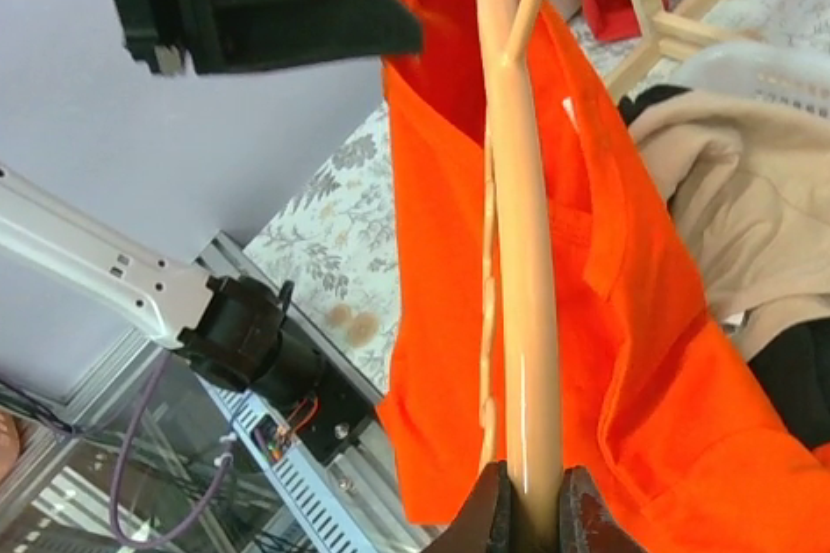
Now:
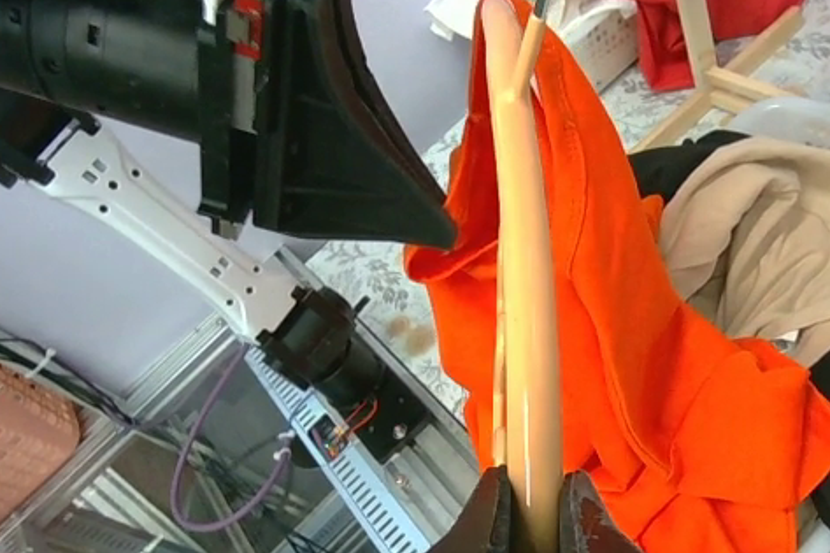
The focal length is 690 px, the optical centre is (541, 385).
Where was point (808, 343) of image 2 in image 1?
[754, 326]
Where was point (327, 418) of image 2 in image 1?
[269, 418]
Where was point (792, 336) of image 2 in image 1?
[738, 319]
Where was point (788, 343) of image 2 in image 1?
[734, 327]
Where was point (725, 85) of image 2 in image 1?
[673, 31]
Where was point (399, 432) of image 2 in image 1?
[341, 431]
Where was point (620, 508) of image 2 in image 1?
hidden
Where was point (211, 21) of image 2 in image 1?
out of view
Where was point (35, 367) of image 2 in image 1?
out of view
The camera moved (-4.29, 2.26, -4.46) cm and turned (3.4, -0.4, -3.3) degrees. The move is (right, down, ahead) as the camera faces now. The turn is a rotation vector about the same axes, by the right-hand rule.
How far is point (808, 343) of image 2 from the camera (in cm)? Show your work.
In image 1: (754, 326)
Lens distortion: small
With the camera's turn undone = (754, 326) rotated by (-3.4, 0.4, 3.3) degrees = (761, 379)
Shift in x = 761 − 808 = -47 px
Pixels from centre = 761 − 541 = 220 px
Depth = (focal length × move right − pixels from centre × move ahead) / shift = (690 × (-4.29) − 220 × (-4.46)) / (-47) = (-2960.1 − (-981.2)) / (-47) = -1978.9 / (-47) = 42.1 cm
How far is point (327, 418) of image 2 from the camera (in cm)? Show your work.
In image 1: (269, 418)
Lens distortion: small
With the camera's turn undone = (269, 418) rotated by (-3.4, 0.4, 3.3) degrees = (271, 443)
Shift in x = 271 − 327 = -56 px
Pixels from centre = 271 − 541 = -270 px
Depth = (focal length × move right − pixels from centre × move ahead) / shift = (690 × (-4.29) − (-270) × (-4.46)) / (-56) = (-2960.1 − 1204.2) / (-56) = -4164.3 / (-56) = 74.4 cm
